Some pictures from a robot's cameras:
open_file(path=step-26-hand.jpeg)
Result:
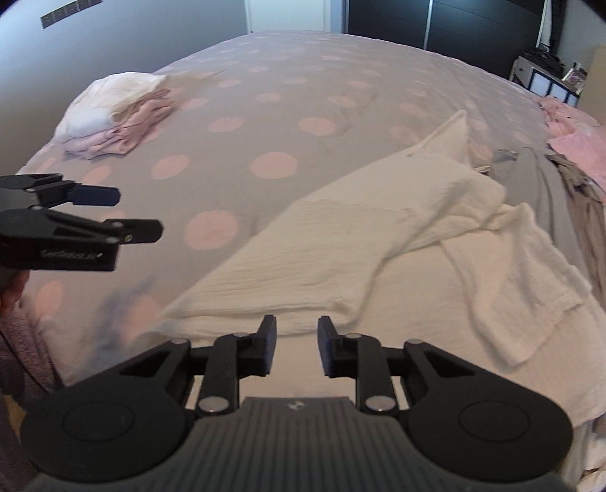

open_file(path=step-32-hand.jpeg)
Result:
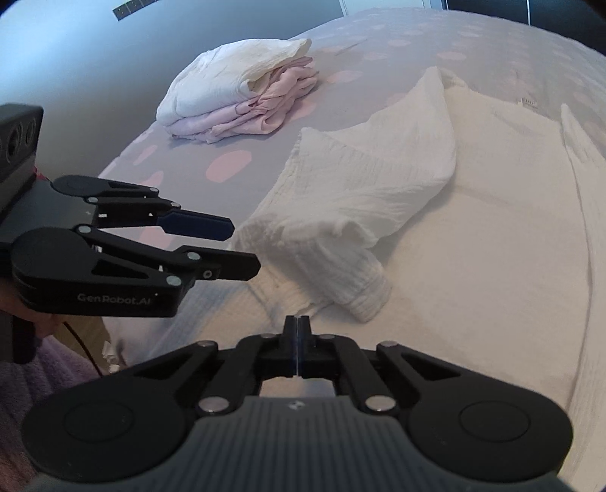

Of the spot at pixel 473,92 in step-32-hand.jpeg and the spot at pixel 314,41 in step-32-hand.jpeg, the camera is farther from the spot at pixel 314,41 in step-32-hand.jpeg.
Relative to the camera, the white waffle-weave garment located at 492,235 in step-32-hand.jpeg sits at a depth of eight inches.
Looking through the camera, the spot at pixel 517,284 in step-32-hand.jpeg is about seven inches away.
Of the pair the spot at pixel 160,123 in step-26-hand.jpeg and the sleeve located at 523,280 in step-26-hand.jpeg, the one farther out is the spot at pixel 160,123 in step-26-hand.jpeg.
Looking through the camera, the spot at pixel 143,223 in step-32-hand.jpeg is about seven inches away.
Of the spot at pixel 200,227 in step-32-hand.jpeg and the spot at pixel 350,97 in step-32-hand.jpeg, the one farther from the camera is the spot at pixel 350,97 in step-32-hand.jpeg.
